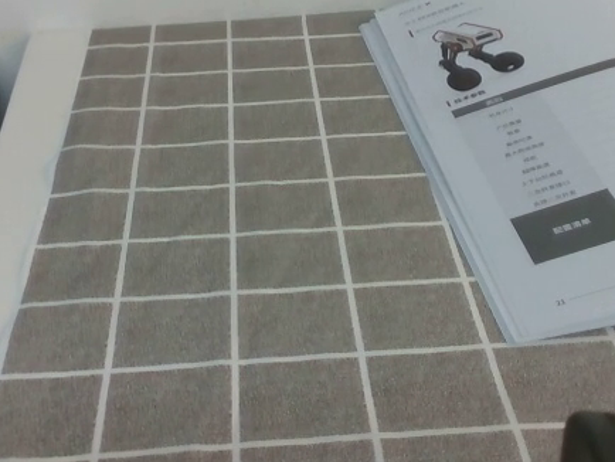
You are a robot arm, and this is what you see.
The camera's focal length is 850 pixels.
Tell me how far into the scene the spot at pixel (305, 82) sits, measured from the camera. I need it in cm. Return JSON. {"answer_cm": 50.9}
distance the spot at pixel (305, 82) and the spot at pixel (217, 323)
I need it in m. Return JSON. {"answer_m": 0.206}
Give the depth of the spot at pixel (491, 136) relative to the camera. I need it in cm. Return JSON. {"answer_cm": 43.5}
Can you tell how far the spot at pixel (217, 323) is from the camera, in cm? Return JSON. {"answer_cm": 34.9}
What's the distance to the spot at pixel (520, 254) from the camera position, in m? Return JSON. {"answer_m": 0.370}
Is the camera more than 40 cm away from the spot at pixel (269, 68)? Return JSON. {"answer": true}
